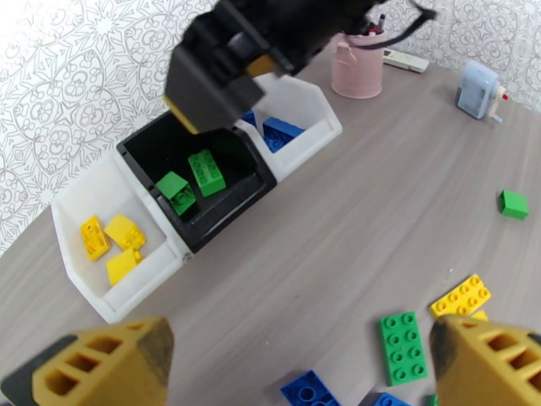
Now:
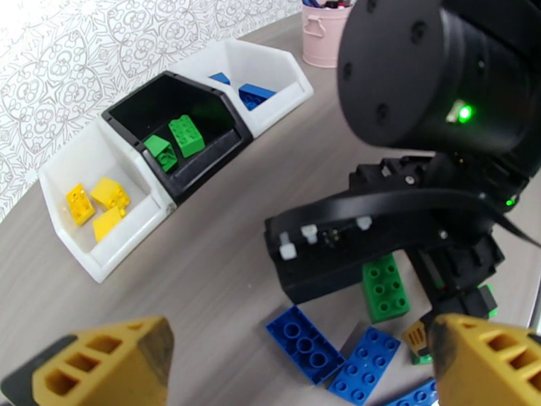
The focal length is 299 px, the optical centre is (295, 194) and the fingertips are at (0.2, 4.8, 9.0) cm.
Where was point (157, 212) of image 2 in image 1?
[172, 261]
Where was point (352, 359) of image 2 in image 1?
out of view
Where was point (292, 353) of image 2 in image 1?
out of view
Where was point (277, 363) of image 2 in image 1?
out of view
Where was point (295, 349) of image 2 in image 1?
out of view
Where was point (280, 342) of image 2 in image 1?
[294, 405]
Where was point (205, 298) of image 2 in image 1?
[220, 352]
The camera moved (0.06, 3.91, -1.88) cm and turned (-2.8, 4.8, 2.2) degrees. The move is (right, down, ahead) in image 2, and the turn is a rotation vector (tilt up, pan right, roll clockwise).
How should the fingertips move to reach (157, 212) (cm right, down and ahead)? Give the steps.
Same point in image 1: (172, 261)
Lens distortion: too large to triangulate
Depth ≈ 27.5 cm
Right of the camera ≈ -13.9 cm
Down from the camera ≈ 1.8 cm
From the fingertips = (right, down, depth) − fingertips = (-13.9, 1.8, 27.5) − (0.2, 4.8, 9.0) = (-14.1, -3.0, 18.5) cm
Between the fingers? no
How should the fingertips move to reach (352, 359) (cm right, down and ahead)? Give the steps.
Same point in image 1: out of view, so can't triangulate
Depth ≈ 19.9 cm
Right of the camera ≈ 4.4 cm
Down from the camera ≈ 12.7 cm
From the fingertips = (right, down, depth) − fingertips = (4.4, 12.7, 19.9) − (0.2, 4.8, 9.0) = (4.2, 7.9, 10.9) cm
Between the fingers? no
